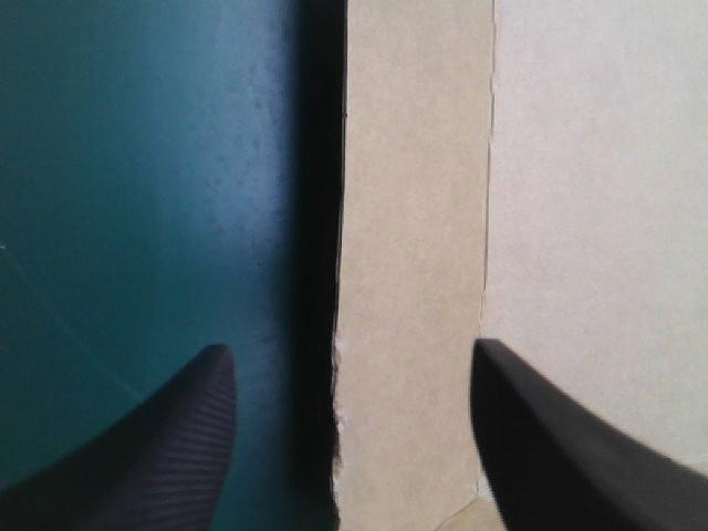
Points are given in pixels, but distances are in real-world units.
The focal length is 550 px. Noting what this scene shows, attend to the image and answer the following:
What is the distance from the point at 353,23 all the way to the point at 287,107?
53mm

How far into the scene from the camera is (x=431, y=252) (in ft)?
0.747

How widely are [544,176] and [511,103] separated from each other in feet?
0.128

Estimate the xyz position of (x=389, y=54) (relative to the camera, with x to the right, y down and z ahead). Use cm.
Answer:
(1.5, -6.8, 20.2)

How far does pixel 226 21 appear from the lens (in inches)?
8.61

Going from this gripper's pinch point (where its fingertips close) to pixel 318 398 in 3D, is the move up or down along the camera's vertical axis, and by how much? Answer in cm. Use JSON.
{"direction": "down", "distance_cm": 3.9}

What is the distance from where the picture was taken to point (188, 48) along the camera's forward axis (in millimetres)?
215

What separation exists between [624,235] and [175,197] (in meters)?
0.220

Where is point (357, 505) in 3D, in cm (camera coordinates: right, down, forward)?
(0.3, 9.7, 20.0)

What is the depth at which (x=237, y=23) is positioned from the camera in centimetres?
22.0

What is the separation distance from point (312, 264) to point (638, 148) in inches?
7.01

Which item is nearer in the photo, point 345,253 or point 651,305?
point 345,253

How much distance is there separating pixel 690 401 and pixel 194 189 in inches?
11.18

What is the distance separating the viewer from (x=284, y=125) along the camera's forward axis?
228mm

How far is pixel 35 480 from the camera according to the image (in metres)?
0.070

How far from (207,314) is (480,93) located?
155 mm

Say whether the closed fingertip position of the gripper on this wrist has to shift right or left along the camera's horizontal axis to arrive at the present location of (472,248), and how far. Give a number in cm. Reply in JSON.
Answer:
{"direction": "right", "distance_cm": 5.5}

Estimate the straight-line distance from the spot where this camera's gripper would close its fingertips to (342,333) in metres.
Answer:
0.071

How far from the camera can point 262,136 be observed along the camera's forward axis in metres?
0.226

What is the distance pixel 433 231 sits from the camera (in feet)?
0.748

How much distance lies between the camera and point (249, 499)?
0.235 m

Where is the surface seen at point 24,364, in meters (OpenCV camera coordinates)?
(-0.121, 0.047, 0.206)

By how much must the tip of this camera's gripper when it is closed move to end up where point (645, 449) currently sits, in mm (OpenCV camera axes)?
(39, -2, -43)

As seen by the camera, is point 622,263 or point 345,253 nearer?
point 345,253
